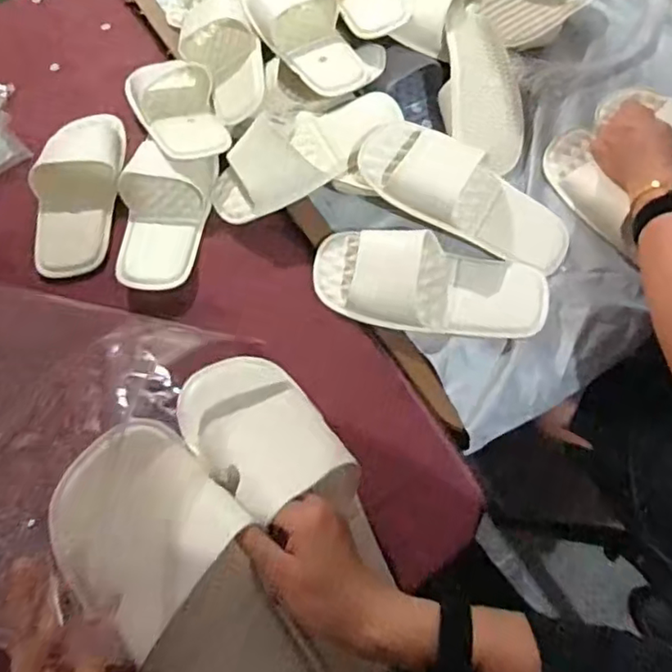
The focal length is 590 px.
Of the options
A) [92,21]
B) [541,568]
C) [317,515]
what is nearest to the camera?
[317,515]

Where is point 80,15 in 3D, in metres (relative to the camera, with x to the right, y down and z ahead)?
(-0.378, -0.478, 0.840)

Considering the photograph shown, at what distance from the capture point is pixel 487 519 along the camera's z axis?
115.7cm

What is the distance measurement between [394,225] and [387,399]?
0.198m

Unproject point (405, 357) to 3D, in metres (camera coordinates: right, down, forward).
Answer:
(0.074, 0.017, 0.617)

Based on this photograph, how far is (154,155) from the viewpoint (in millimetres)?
690

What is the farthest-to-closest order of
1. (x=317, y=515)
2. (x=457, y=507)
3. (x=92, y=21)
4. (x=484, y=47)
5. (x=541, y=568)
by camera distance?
(x=541, y=568)
(x=92, y=21)
(x=484, y=47)
(x=457, y=507)
(x=317, y=515)

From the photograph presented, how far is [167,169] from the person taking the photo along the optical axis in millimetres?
688

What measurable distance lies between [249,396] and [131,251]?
23.3cm

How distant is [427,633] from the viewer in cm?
42.7

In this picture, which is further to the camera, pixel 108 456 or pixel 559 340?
pixel 559 340

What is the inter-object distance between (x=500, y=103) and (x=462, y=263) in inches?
8.20

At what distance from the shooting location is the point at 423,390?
0.603 meters

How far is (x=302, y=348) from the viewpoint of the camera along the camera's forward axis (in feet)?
2.049

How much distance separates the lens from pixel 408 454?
586 mm

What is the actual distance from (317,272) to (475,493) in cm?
27.3

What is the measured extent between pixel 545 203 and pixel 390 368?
0.872ft

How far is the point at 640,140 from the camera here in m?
0.570

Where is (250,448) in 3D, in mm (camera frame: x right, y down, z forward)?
(-64, 82, 495)

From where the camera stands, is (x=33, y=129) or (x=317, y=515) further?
(x=33, y=129)

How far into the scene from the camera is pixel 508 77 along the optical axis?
659 millimetres

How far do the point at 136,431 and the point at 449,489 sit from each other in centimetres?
27.5

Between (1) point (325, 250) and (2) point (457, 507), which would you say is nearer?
(2) point (457, 507)
